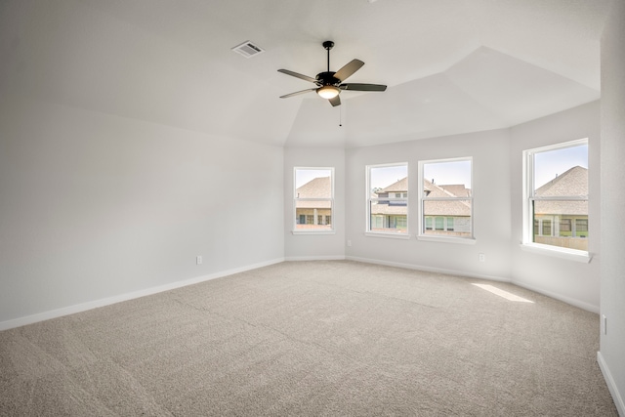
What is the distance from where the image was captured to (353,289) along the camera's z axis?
14.1 feet

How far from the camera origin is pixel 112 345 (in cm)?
266

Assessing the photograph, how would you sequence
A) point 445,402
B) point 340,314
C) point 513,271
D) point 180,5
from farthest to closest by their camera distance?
1. point 513,271
2. point 340,314
3. point 180,5
4. point 445,402

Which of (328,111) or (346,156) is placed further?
(346,156)

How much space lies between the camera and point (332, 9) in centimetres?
256

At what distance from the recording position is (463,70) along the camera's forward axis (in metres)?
3.68

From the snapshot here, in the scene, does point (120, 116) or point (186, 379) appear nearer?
point (186, 379)

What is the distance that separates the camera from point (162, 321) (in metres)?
3.17

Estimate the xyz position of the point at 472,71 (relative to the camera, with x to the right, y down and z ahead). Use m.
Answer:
(1.97, -1.69, 3.65)

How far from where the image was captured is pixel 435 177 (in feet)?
17.8

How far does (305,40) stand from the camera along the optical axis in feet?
10.1

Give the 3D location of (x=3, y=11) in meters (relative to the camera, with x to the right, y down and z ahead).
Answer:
(-2.46, -1.57, 2.35)

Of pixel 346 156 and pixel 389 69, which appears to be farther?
pixel 346 156

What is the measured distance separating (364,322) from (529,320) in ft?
5.81

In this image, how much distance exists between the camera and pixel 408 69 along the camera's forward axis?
12.3ft

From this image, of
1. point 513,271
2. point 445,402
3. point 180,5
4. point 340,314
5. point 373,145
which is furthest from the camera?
point 373,145

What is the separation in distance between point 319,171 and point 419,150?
81.4 inches

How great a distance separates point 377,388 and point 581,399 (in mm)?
1303

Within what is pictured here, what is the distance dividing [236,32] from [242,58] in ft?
1.67

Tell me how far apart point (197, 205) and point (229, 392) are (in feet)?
10.8

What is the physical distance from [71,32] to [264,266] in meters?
4.30

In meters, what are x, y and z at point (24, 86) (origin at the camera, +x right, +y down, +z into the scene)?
(-2.93, -1.24, 3.01)

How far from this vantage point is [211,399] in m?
1.92
